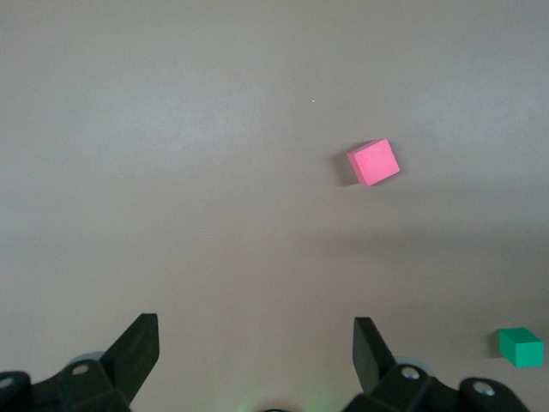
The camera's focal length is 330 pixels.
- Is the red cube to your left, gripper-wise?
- no
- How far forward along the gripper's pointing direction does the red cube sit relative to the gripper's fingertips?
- 39.6 cm
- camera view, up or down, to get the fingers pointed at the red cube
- up
